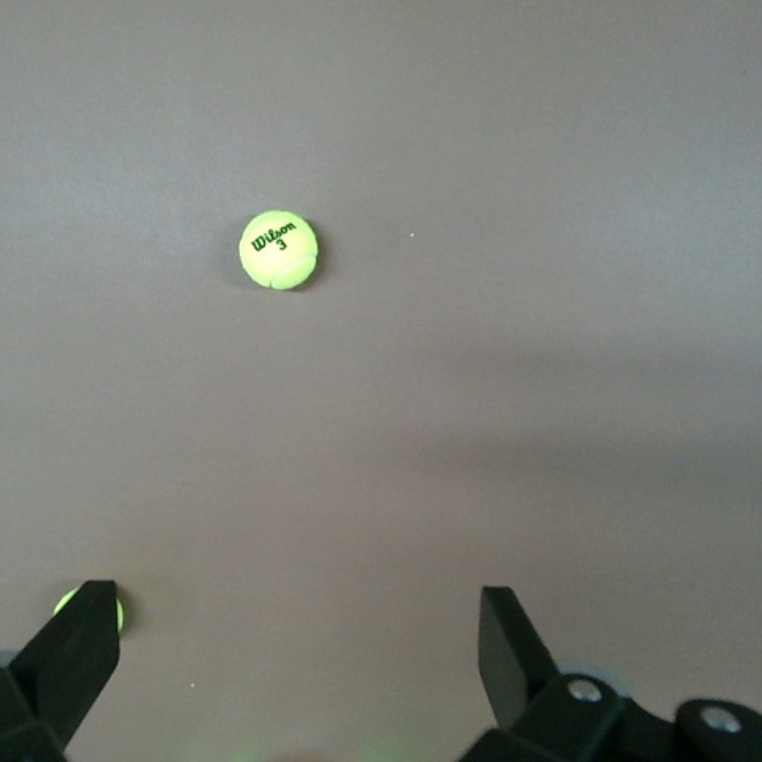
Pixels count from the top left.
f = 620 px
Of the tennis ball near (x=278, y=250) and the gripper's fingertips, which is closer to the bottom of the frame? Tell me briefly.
The gripper's fingertips are nearer the bottom of the frame than the tennis ball near (x=278, y=250).
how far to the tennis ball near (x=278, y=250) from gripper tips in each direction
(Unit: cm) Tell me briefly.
It needs 4.1 cm to the left, 14.7 cm up and 37.3 cm forward.
